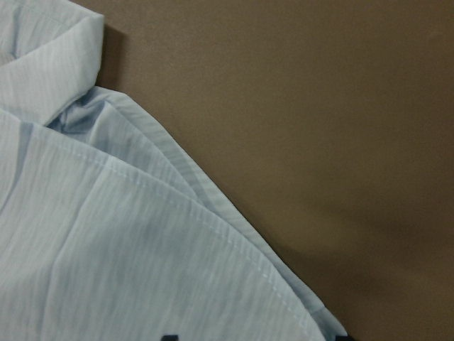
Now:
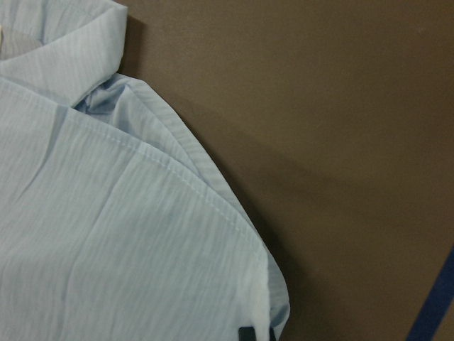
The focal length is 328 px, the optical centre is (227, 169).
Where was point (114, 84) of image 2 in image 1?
[92, 101]
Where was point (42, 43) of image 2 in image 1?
[15, 57]
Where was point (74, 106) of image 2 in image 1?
[46, 125]
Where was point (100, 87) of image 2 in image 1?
[76, 103]
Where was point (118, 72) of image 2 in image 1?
[96, 86]
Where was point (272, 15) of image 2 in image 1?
[265, 21]
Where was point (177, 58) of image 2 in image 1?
[161, 70]
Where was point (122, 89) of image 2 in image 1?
[101, 106]
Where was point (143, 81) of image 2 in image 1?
[126, 95]
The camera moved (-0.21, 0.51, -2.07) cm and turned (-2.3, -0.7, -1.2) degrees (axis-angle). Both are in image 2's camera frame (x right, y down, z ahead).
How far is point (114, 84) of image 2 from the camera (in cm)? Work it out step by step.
In image 1: (92, 101)
Lens distortion: small
With the camera's turn undone = (92, 101) rotated by (2.3, 0.7, 1.2) degrees = (97, 85)
Disparity in x = 97 − 114 = -17 px
Pixels from centre = 97 − 227 = -130 px
Depth = (focal length × move right − pixels from centre × move ahead) ÷ disparity = (328 × (-0.21) − (-130) × (-2.07)) ÷ (-17) = (-68.88 − 269.1) ÷ (-17) = -337.98 ÷ (-17) = 19.9 cm
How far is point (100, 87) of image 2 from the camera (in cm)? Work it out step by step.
In image 1: (76, 103)
Lens distortion: small
With the camera's turn undone = (76, 103) rotated by (2.3, 0.7, 1.2) degrees = (81, 86)
Disparity in x = 81 − 100 = -19 px
Pixels from centre = 81 − 227 = -146 px
Depth = (focal length × move right − pixels from centre × move ahead) ÷ disparity = (328 × (-0.21) − (-146) × (-2.07)) ÷ (-19) = (-68.88 − 302.22) ÷ (-19) = -371.1 ÷ (-19) = 19.5 cm
